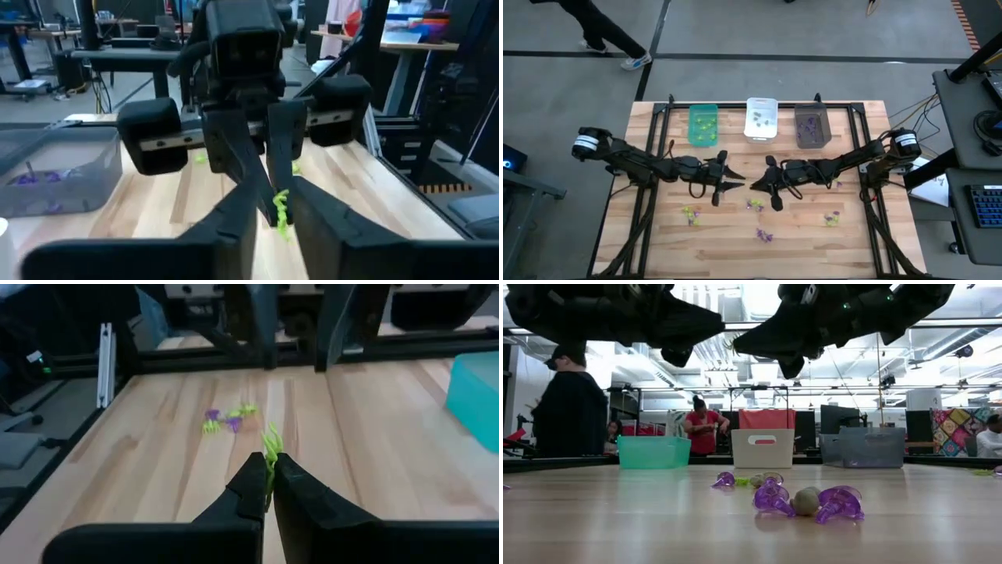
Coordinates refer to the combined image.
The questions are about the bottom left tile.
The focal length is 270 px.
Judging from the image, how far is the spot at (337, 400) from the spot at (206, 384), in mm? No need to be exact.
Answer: 229 millimeters
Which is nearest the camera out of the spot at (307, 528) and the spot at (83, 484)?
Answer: the spot at (307, 528)
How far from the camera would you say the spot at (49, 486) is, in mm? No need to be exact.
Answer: 328 millimeters
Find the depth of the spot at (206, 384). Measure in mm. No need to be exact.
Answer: 489 millimeters
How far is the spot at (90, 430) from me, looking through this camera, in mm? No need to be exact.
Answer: 413 millimeters
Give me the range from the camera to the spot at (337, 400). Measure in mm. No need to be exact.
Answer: 406 millimeters
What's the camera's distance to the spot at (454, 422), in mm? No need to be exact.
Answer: 342 millimeters
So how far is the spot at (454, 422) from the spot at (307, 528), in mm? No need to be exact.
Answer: 374 millimeters
